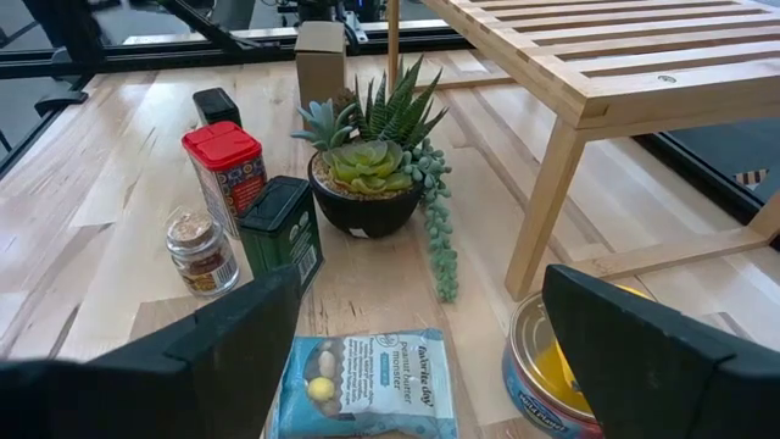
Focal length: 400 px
Horizontally, the dark green tin at [279, 226] is offset from the gripper to the left.
The dark green tin at [279, 226] appears at a camera distance of 253 mm.
